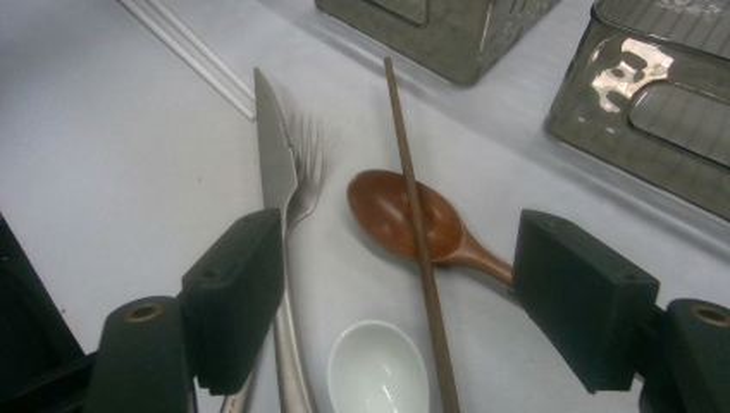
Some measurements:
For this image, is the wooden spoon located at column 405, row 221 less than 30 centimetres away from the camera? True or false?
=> true
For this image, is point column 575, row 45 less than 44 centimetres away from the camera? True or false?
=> true
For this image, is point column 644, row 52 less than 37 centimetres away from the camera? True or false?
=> true
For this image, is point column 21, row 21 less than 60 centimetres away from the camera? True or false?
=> true
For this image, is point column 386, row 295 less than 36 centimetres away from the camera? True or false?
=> true
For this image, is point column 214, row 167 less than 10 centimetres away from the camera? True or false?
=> false
